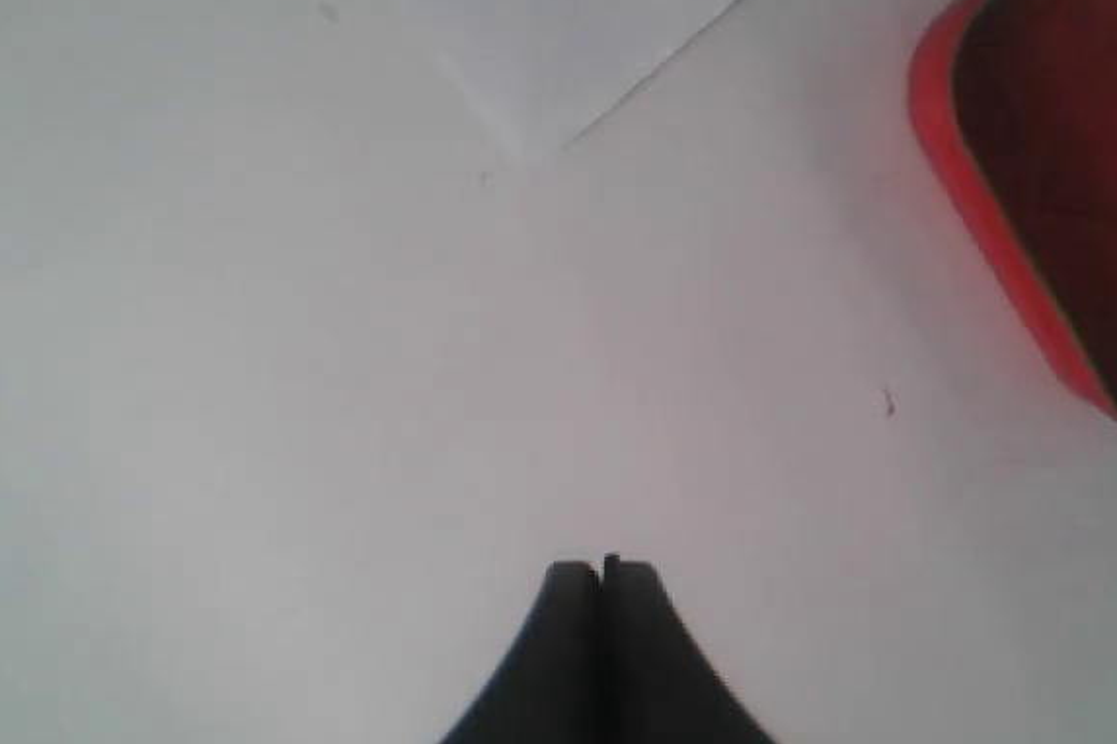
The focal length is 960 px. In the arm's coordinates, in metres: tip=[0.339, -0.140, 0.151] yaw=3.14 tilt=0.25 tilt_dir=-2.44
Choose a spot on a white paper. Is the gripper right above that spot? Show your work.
White paper: pixel (546, 36)
Going straight down, the gripper lands at: (495, 400)
Gap right in the picture ≈ 0.015 m
Gap up in the picture ≈ 0.090 m
Picture right, in the arm's axes = (cos(yaw), sin(yaw)) = (cos(3.14), sin(3.14)) = (-1.000, 0.002)
Picture up, in the arm's axes = (-sin(yaw), cos(yaw)) = (-0.002, -1.000)
Move = gap right * picture right + gap up * picture up = 0.015 * (-1.000, 0.002) + 0.090 * (-0.002, -1.000) = (-0.015, -0.090) m
Target = tip + move = (0.339, -0.140) + (-0.015, -0.090) = (0.324, -0.230) m
Length of the move = sqrt((-0.015)^2 + (-0.090)^2) = 0.091 m
Lined up (within 0.02 m)? 0.091 >= 0.02, so no
